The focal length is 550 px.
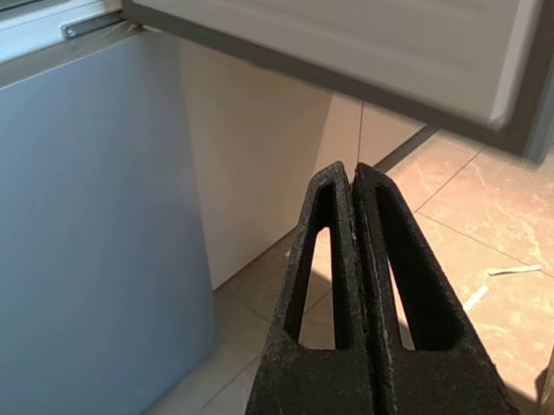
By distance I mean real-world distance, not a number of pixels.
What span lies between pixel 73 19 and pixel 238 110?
37.3 cm

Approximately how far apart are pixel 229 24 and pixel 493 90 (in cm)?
30.9

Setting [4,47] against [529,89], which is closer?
[529,89]

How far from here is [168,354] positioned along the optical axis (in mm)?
1111

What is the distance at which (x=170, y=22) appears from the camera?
2.251ft

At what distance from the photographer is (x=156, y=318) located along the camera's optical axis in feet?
3.396

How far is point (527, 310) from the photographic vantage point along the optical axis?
1.304 metres

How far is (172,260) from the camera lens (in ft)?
3.268

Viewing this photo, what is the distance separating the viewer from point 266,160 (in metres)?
1.195

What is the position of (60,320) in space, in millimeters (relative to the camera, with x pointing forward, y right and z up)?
(864, -329, -171)

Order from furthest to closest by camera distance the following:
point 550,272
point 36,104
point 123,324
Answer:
point 550,272 → point 123,324 → point 36,104

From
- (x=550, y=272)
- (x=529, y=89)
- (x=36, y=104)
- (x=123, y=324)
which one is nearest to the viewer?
(x=529, y=89)

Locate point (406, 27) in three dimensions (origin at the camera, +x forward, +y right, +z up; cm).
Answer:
(45.8, 10.8, 15.1)

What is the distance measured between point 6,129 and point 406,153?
1.303m

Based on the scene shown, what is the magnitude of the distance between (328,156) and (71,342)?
0.735 metres

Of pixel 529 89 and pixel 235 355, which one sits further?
pixel 235 355

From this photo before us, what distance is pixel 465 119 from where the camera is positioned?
46.0cm

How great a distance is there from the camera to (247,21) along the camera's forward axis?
589 millimetres

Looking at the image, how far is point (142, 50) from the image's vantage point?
767 millimetres

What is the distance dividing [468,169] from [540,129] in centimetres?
133.2

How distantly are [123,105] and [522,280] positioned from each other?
106.9 cm

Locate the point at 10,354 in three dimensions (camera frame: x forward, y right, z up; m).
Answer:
(0.821, -0.384, -0.212)

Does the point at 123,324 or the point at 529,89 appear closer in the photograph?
the point at 529,89
